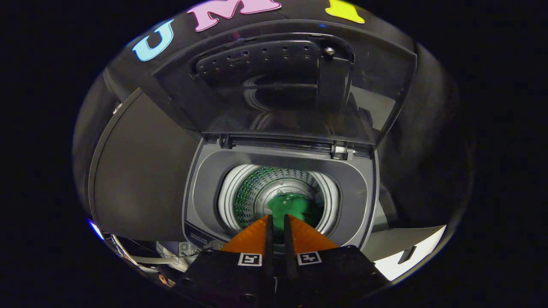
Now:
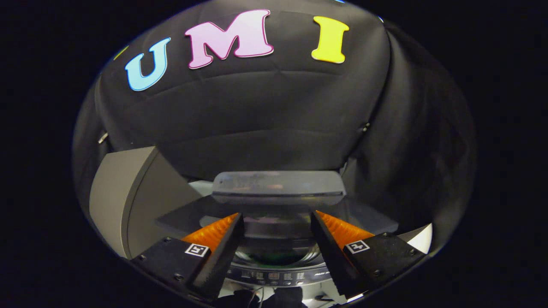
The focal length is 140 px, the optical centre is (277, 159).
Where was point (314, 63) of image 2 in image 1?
[331, 17]
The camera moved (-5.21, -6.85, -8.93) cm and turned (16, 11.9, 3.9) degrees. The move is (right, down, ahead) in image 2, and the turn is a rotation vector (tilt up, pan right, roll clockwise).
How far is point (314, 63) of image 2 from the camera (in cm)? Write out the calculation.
In image 1: (331, 17)
Lens distortion: too large to triangulate
Depth by eye ≈ 43.8 cm
